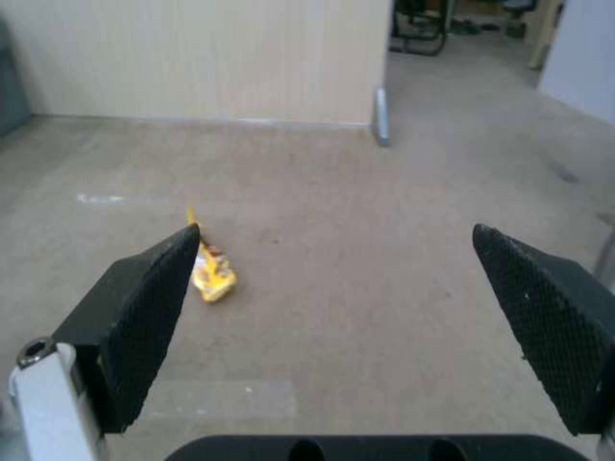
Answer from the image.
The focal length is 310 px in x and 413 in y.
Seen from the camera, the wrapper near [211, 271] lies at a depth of 24 inches.
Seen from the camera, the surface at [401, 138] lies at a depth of 45 inches.
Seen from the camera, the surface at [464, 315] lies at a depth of 23 inches.
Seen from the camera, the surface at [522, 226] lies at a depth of 31 inches.
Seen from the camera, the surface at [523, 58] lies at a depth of 83 inches.
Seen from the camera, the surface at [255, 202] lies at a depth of 33 inches.
